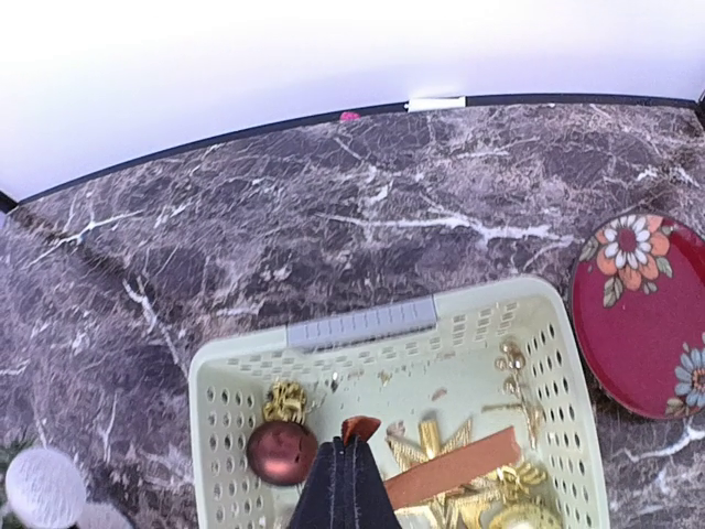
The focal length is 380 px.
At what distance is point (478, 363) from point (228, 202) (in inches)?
10.80

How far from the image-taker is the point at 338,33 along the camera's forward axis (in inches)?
12.17

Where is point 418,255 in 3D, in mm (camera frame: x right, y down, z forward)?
(59, -8, 289)

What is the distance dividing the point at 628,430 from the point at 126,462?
41.4 cm

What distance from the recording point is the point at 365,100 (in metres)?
0.383

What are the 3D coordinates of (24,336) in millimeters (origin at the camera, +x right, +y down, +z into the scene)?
(-437, 98, 385)

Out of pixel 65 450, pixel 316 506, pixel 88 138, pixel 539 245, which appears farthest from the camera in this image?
pixel 88 138

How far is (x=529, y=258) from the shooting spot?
0.264 metres

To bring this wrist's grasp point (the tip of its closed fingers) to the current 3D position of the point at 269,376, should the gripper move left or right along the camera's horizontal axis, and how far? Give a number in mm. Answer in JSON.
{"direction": "left", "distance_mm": 50}

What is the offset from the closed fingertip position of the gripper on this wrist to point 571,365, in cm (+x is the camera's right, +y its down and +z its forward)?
(11.0, -0.4, 6.2)

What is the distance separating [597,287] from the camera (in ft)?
0.758

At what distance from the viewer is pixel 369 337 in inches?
7.74

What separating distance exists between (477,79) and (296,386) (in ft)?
1.110

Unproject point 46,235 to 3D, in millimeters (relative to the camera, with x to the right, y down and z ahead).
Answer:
(-454, -46, 455)

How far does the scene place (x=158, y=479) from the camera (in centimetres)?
26.4

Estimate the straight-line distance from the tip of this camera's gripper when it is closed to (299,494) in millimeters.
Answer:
182

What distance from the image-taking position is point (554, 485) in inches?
7.15

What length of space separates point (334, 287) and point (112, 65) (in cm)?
34.9

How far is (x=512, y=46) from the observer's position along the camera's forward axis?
299mm

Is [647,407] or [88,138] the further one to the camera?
[88,138]

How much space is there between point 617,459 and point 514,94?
1.162ft

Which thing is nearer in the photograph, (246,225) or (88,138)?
(246,225)

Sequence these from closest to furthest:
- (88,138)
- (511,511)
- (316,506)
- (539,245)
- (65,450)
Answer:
(316,506)
(511,511)
(539,245)
(65,450)
(88,138)

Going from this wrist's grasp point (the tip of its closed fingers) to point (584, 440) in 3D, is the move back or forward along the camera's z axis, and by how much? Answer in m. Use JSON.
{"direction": "forward", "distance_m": 0.047}

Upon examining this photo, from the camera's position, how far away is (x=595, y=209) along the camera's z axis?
0.863ft

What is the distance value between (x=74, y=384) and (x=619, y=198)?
568mm

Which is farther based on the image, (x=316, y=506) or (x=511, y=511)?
(x=511, y=511)
